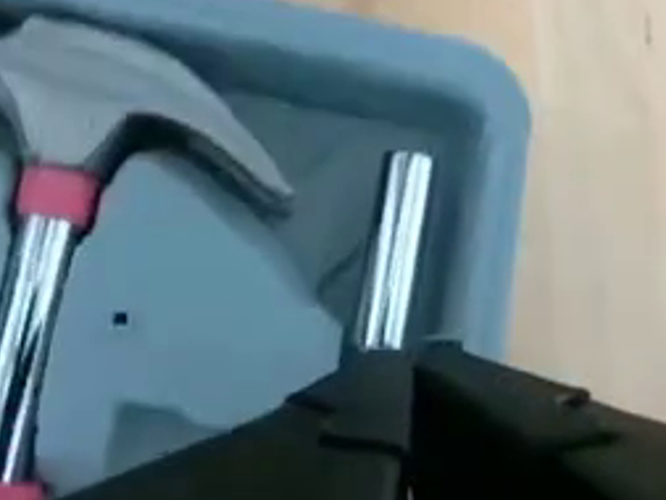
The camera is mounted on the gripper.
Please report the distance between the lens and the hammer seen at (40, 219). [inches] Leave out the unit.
4.8
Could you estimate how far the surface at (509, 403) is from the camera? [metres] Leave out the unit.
0.075
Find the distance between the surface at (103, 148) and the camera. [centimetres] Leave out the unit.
12.3
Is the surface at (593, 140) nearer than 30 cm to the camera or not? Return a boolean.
true
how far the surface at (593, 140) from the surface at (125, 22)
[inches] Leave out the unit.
3.6
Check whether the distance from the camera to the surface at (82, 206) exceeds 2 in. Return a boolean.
true
